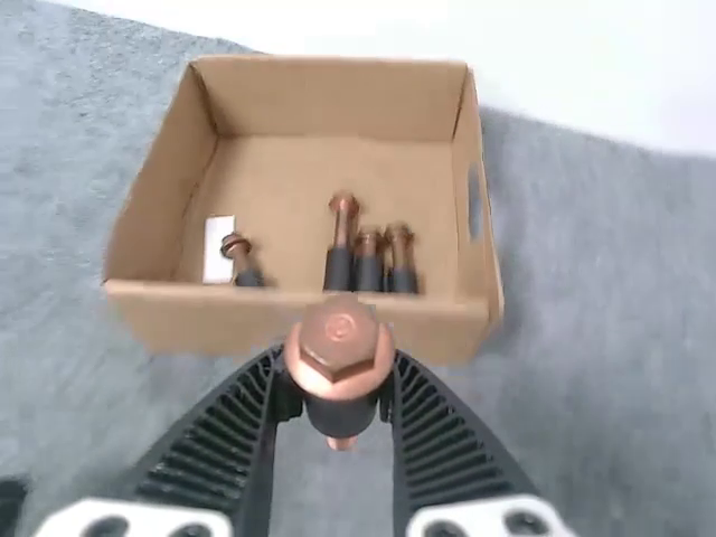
the white label at (220, 250) depth ... 31.7 centimeters
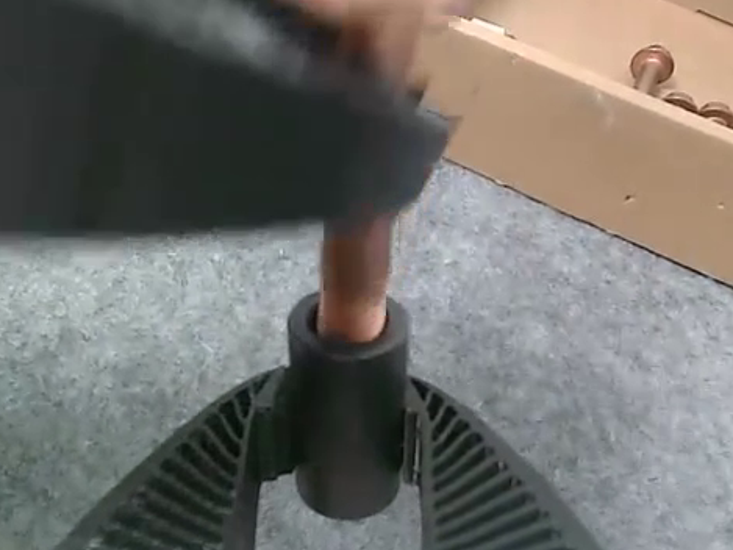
the black sleeve at (347, 430) depth ... 11.7 centimeters
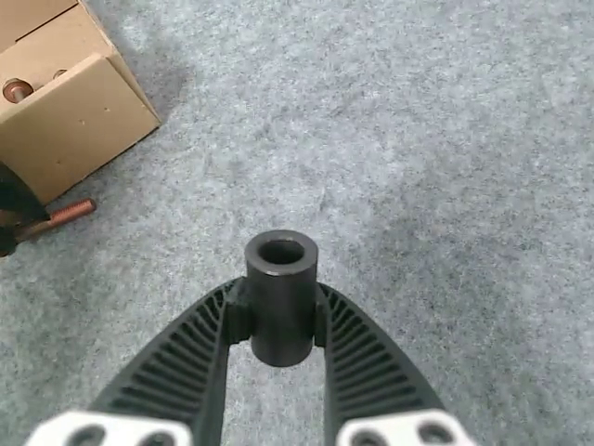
the sleeve at (279, 279) depth ... 10.8 centimeters
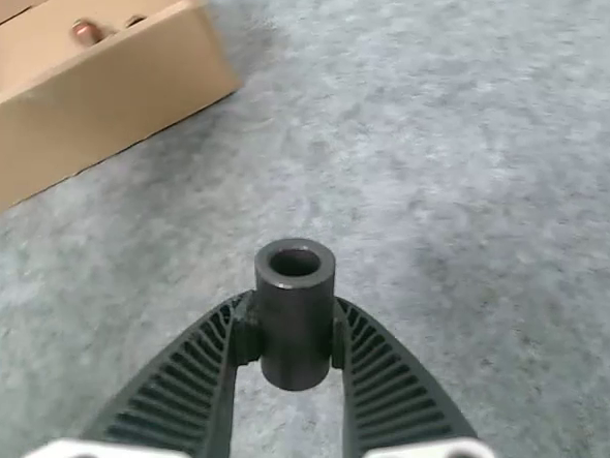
the black sleeve at (294, 311) depth ... 11.1 centimeters
